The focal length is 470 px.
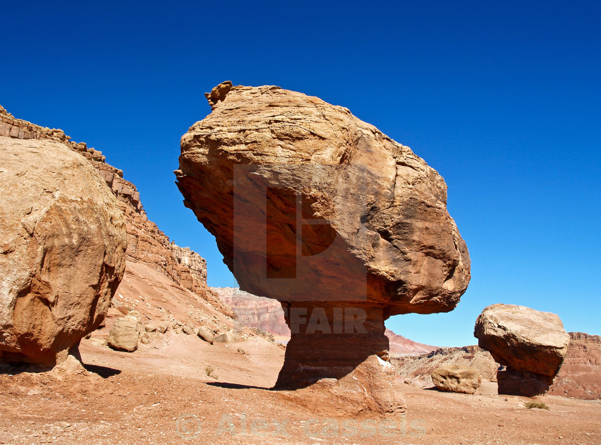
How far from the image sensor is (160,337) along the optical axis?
15.9 metres

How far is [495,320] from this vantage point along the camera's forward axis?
585 inches

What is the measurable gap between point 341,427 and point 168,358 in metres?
8.91

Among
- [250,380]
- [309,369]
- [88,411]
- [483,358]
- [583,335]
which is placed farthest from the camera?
[583,335]

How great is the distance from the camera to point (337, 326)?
26.7 ft

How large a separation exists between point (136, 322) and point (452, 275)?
9.90 meters

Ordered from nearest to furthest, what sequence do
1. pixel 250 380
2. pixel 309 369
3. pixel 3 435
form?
1. pixel 3 435
2. pixel 309 369
3. pixel 250 380

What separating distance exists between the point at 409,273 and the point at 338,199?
1.85 metres

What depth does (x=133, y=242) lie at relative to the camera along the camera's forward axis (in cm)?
2673

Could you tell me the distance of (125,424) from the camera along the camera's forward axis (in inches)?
191

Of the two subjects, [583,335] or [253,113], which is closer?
[253,113]

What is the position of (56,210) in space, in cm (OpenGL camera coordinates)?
(-277, 13, -532)

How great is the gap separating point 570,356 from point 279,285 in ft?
139

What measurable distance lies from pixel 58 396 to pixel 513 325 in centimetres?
1298

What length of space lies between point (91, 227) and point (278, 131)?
264cm

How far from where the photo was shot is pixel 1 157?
214 inches

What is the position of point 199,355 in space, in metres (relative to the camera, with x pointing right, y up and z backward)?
(-3.41, -4.50, -15.95)

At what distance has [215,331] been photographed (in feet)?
70.5

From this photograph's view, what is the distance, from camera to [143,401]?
18.5 ft

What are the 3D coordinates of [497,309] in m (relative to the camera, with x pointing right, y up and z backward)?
(6.56, -2.90, -15.68)

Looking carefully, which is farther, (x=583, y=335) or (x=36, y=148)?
(x=583, y=335)

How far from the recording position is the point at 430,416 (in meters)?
9.38

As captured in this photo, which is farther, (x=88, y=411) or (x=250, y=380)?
(x=250, y=380)
